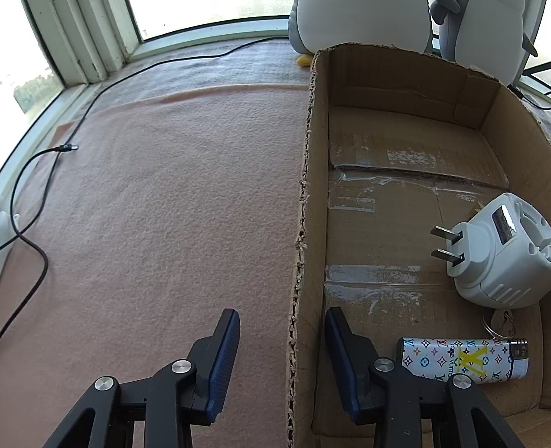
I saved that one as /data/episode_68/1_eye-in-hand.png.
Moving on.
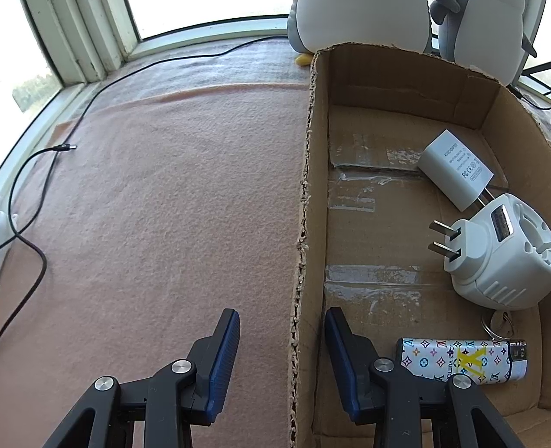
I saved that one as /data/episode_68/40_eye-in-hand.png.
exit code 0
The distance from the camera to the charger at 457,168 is 5 inches.
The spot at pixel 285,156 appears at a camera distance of 8 inches.
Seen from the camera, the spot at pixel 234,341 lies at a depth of 4 inches.
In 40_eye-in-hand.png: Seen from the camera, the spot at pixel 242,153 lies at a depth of 8 inches.
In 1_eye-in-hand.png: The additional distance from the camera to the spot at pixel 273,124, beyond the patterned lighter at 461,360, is 5 inches.
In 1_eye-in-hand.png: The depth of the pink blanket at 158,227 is 7 inches.
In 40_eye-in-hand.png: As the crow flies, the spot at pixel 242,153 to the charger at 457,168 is 6 inches.
